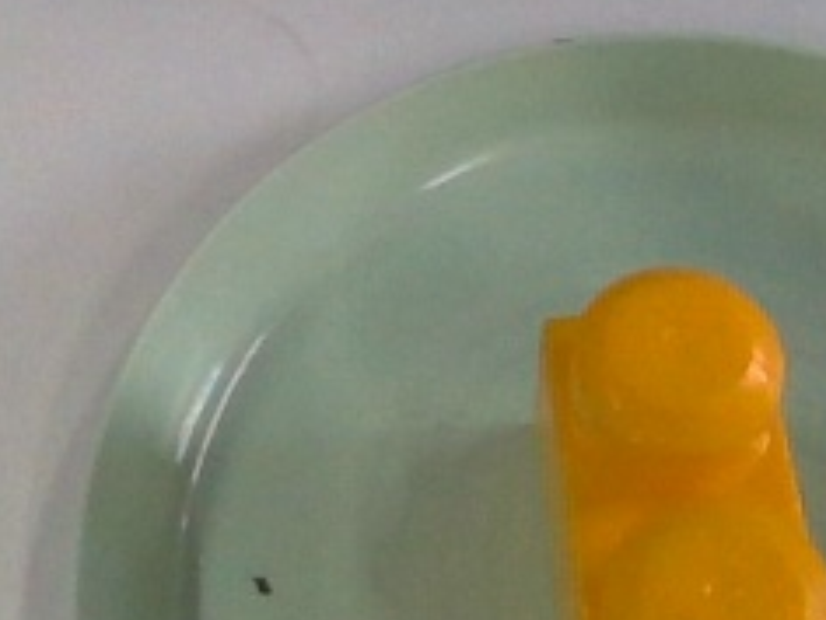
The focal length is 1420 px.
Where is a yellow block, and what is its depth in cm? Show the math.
Location: (705, 607)
Edges: (566, 563), (810, 541)
Size in pixels = √((810 − 566)² + (563 − 541)²) = 245 px
Real size ≈ 2.8 cm
Depth = focal length × real size ÷ size in pixels = 1420 × 2.8 ÷ 245 = 16.2 cm
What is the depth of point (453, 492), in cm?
22.4
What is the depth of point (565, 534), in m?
0.17
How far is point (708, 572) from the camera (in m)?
0.16
